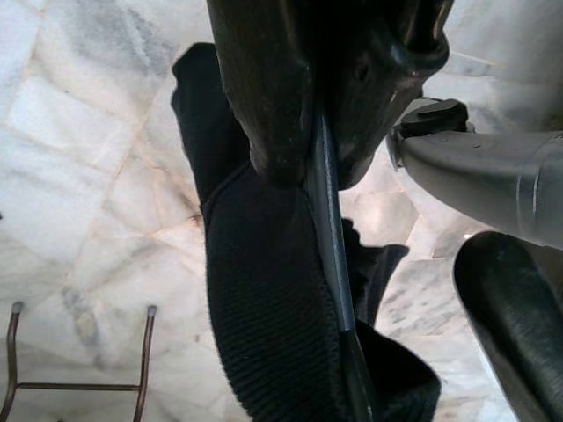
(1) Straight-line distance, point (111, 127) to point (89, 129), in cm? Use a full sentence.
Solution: The 3D distance between point (111, 127) and point (89, 129) comes to 5.2 cm.
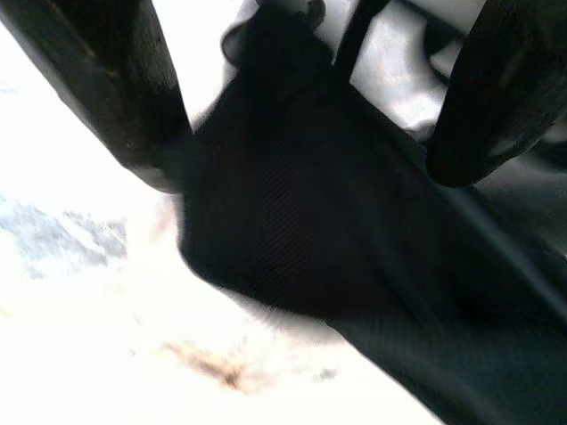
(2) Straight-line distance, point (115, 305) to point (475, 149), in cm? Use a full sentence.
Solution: The 3D distance between point (115, 305) and point (475, 149) comes to 74.6 cm.
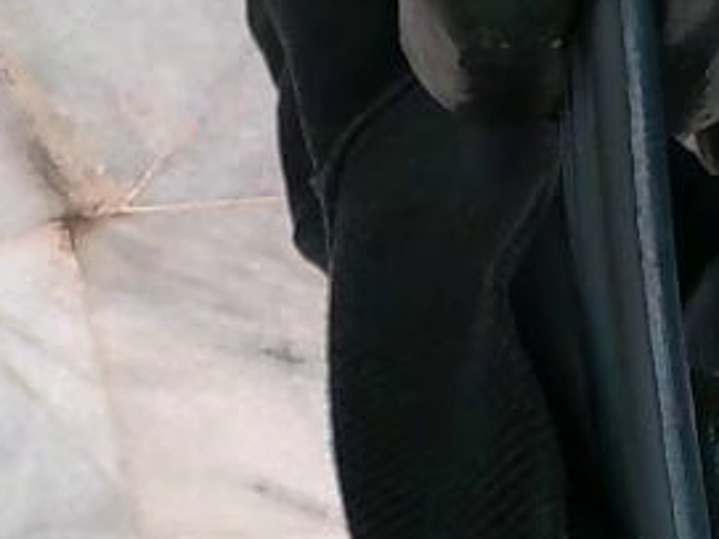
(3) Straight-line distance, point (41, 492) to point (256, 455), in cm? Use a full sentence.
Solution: The 3D distance between point (41, 492) and point (256, 455) comes to 21.2 cm.
